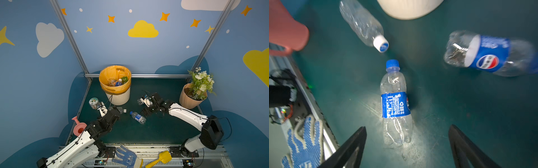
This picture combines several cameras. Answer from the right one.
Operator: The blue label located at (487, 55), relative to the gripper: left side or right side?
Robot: right
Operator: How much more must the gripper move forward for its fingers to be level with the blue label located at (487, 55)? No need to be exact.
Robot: about 4 in
